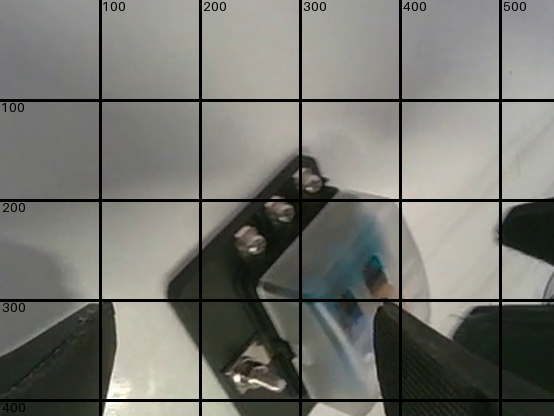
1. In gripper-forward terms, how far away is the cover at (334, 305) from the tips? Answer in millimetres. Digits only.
16
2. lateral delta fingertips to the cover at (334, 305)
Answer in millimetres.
right 32
